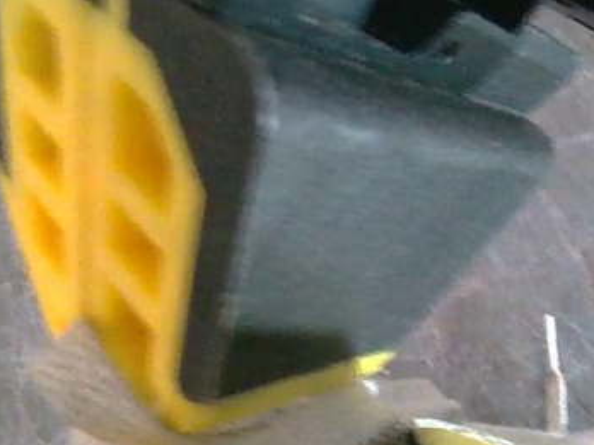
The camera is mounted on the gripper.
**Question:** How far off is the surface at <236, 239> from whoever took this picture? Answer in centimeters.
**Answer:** Depth: 5.3 cm.

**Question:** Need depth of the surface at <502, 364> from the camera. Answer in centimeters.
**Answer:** Approximately 21.6 cm.

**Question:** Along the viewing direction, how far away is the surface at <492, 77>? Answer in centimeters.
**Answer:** 7.4 cm or so.

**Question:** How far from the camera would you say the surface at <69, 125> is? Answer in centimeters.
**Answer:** Estimated at 6.9 cm.

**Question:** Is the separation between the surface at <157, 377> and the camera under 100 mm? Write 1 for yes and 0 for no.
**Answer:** 1

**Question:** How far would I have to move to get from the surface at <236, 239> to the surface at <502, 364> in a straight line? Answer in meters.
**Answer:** 0.183 m

